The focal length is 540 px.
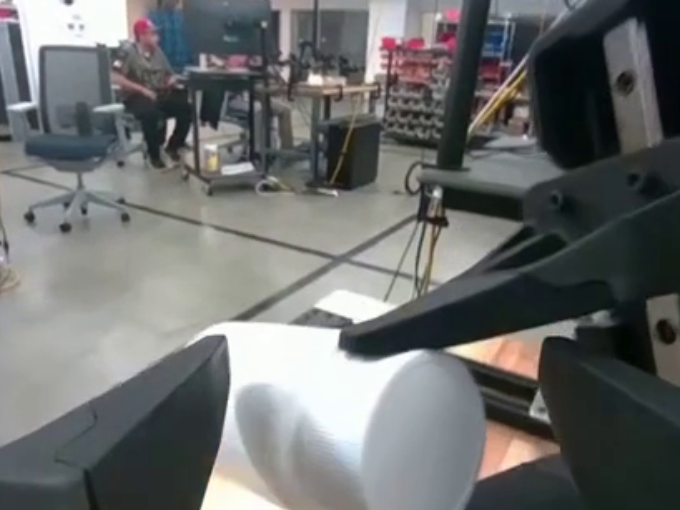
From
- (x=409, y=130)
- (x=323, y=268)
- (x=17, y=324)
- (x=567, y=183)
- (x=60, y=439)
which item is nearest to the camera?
(x=60, y=439)

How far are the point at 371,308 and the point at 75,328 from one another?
1.86 meters

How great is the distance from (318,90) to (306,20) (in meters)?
0.93

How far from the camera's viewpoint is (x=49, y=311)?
230.3 centimetres

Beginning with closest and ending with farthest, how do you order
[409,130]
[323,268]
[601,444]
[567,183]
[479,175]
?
[601,444]
[567,183]
[479,175]
[323,268]
[409,130]

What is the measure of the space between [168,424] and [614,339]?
119 millimetres

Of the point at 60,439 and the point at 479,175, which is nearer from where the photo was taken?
the point at 60,439

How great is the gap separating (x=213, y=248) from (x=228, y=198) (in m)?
0.96

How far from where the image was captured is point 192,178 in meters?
4.43

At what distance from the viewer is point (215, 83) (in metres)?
3.94

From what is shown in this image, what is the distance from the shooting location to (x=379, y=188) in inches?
173.28

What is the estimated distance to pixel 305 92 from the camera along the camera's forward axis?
4.09 m

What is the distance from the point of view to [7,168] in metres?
4.06

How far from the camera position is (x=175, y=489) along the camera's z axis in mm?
78

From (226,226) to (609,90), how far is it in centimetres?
336.7

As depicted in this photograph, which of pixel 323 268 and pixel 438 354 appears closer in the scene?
pixel 438 354

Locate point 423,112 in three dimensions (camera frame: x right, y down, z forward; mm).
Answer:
(686, -1179, 4467)

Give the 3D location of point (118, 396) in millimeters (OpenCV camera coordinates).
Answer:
(-32, 20, 76)

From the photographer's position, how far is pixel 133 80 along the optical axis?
3754mm

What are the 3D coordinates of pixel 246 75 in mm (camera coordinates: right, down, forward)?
(-690, -1329, 4005)

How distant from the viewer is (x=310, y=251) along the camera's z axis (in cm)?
309.7

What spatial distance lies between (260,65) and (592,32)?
4254mm

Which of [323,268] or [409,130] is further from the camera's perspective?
[409,130]
